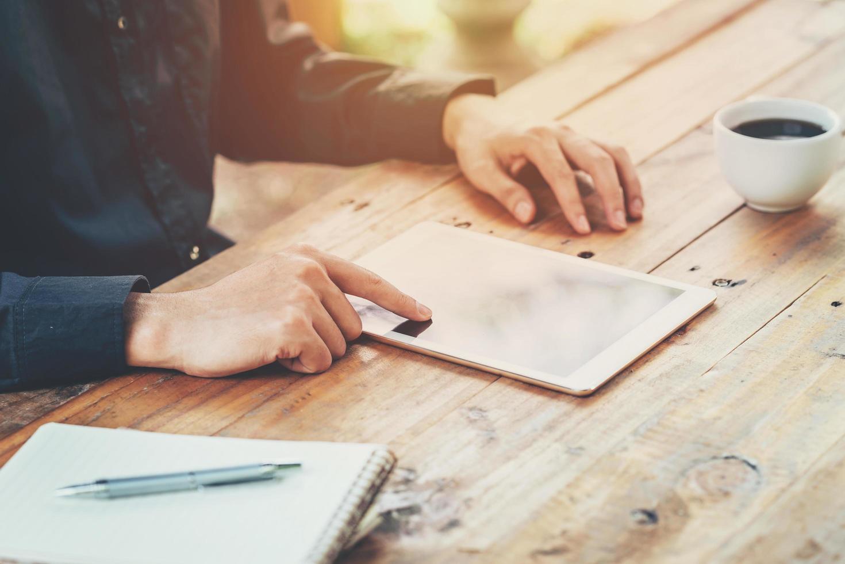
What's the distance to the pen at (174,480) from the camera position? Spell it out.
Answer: Seventy-four centimetres.
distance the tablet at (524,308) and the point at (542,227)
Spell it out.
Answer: Fourteen centimetres.
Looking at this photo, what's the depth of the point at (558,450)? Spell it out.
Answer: Seventy-five centimetres.
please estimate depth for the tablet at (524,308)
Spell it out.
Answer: Eighty-seven centimetres.
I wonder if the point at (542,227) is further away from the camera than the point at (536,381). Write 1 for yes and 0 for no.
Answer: 1
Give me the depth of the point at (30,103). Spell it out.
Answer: One hundred one centimetres.
